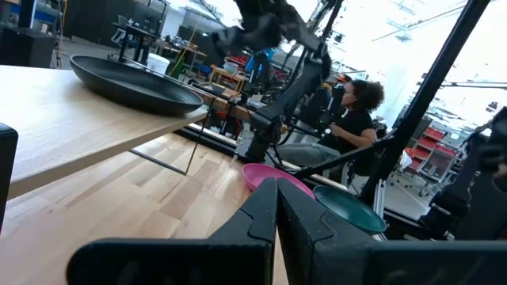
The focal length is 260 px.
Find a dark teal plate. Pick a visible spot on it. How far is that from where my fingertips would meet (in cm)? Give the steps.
Where the fingertips would meet: pixel (279, 189), depth ≈ 11.0 cm
Dark teal plate: pixel (345, 206), depth ≈ 69.9 cm
Forward = object depth − fingertip depth = 69.9 − 11.0 = 58.9 cm
Right of the fingertips ≈ 23.7 cm
Down from the fingertips ≈ 14.9 cm
Straight-line distance = √(forward² + right² + down²) = √(58.9² + 23.7² + 14.9²) = 65.2 cm
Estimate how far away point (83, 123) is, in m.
0.253
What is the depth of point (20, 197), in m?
0.325
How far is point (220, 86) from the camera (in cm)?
219.9
